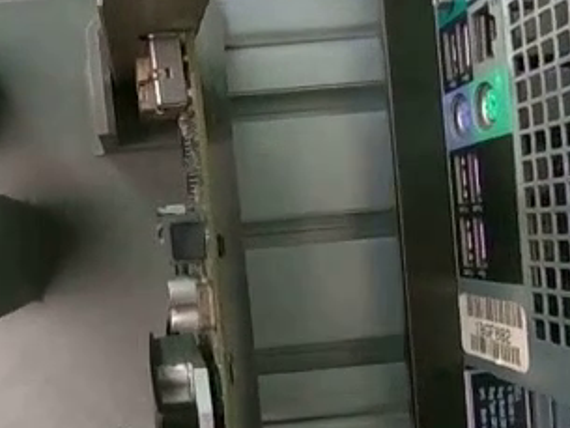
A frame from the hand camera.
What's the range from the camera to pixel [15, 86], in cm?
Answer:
21.6 cm
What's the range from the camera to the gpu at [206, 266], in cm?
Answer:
14.8 cm
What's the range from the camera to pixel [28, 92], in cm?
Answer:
21.7 cm
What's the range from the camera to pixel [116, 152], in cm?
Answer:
21.8 cm
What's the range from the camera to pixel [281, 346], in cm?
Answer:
23.2 cm
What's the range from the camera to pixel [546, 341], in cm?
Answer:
18.0 cm
